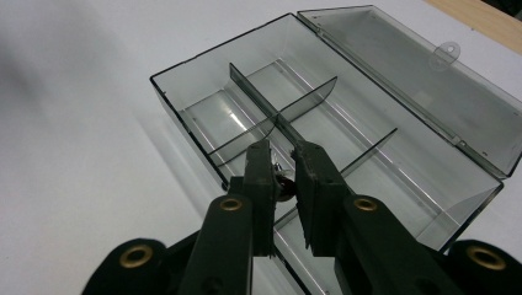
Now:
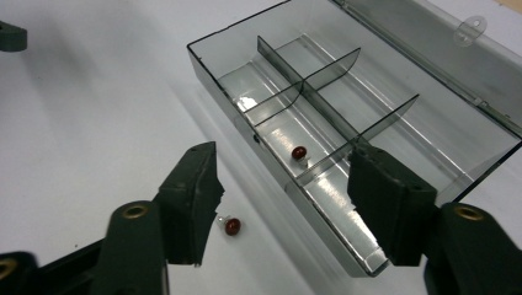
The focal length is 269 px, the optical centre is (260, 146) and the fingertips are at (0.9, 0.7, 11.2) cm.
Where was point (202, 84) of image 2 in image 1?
[169, 116]
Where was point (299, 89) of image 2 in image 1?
[274, 121]
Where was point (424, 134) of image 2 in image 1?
[402, 168]
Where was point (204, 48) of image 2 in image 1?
[170, 80]
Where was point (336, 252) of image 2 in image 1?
out of view
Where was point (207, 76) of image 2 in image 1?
[172, 113]
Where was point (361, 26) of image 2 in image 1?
[337, 55]
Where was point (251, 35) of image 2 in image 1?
[223, 61]
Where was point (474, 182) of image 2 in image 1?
[461, 226]
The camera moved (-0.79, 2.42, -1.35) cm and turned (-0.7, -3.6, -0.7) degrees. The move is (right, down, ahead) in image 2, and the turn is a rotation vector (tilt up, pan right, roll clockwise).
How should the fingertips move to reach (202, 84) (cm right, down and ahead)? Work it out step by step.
In image 1: (169, 116)
Lens distortion: small
Without the rotation = (169, 116) rotated by (0.7, 3.6, 0.7) degrees = (188, 112)
Shift in y = 112 - 84 = 28 px
Pixels from centre = 112 - 146 = -34 px
Depth = (focal length * move down - pixels from centre * move ahead) / shift = (269 * 2.42 - (-34) * (-1.35)) / 28 = (650.98 - 45.9) / 28 = 605.08 / 28 = 21.6 cm
Right of the camera = (x - centre x) * depth / focal length = (202 - 260) * 21.6 / 269 = -4.7 cm
Down from the camera = (y - centre y) * depth / focal length = (84 - 146) * 21.6 / 269 = -5.0 cm
From the fingertips = (right, down, depth) - fingertips = (-4.7, -5.0, 21.6) - (0.9, 0.7, 11.2) = (-5.6, -5.7, 10.4) cm
If I closed now, would that point be between the fingertips? no
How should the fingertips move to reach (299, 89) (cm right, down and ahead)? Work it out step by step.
In image 1: (274, 121)
Lens distortion: small
Without the rotation = (274, 121) rotated by (0.7, 3.6, 0.7) degrees = (291, 118)
Shift in y = 118 - 89 = 29 px
Pixels from centre = 118 - 146 = -28 px
Depth = (focal length * move down - pixels from centre * move ahead) / shift = (269 * 2.42 - (-28) * (-1.35)) / 29 = (650.98 - 37.8) / 29 = 613.18 / 29 = 21.1 cm
Right of the camera = (x - centre x) * depth / focal length = (299 - 260) * 21.1 / 269 = 3.1 cm
Down from the camera = (y - centre y) * depth / focal length = (89 - 146) * 21.1 / 269 = -4.5 cm
From the fingertips = (right, down, depth) - fingertips = (3.1, -4.5, 21.1) - (0.9, 0.7, 11.2) = (2.2, -5.2, 9.9) cm
If I closed now, would that point be between the fingertips? no
